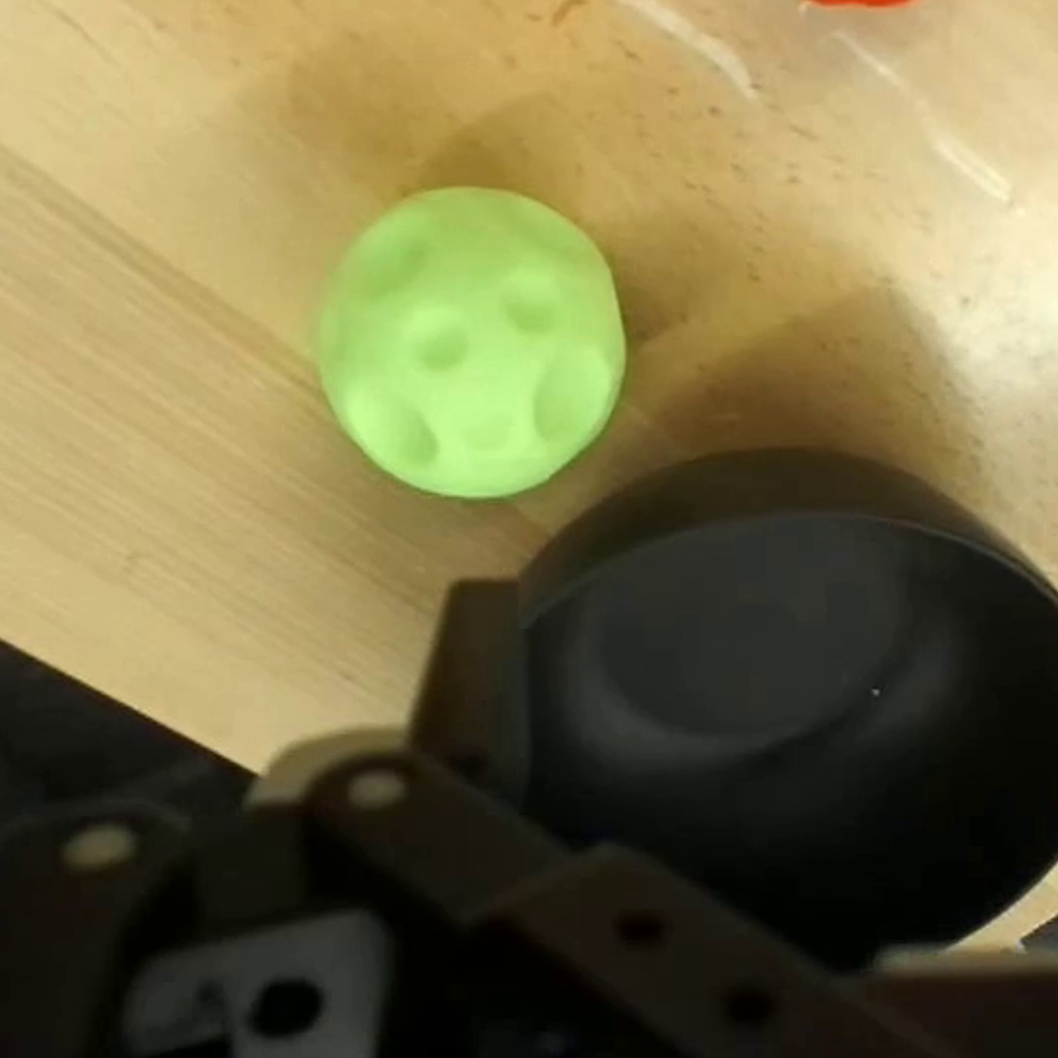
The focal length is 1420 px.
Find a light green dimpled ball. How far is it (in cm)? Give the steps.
Position in the image: (472, 344)
Opposite edges: (470, 187), (470, 499)
Size in pixels = 499 − 187 = 312 px
Physical size ≈ 6.4 cm
Distance = focal length × physical size ÷ size in pixels = 1420 × 6.4 ÷ 312 = 29.1 cm
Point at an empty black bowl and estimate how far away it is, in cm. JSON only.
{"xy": [800, 659], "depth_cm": 40.3}
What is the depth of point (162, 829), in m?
0.11
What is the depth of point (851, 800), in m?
0.42
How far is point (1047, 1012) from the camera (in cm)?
9.1
